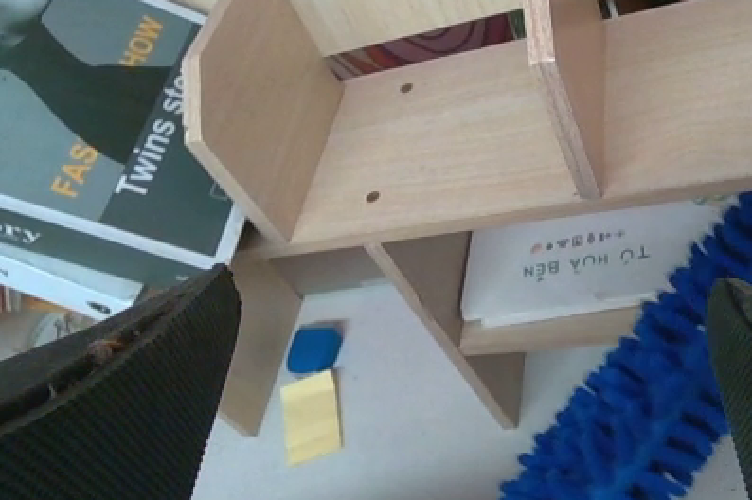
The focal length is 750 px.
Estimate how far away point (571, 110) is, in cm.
33.1
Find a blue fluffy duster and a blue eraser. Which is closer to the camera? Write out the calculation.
Blue fluffy duster: pixel (635, 432), depth ~ 34.9 cm
Blue eraser: pixel (315, 347), depth ~ 69.8 cm
Compare the depths: 34.9 < 69.8
Closer: blue fluffy duster
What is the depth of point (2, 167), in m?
0.376
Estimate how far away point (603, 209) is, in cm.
37.6
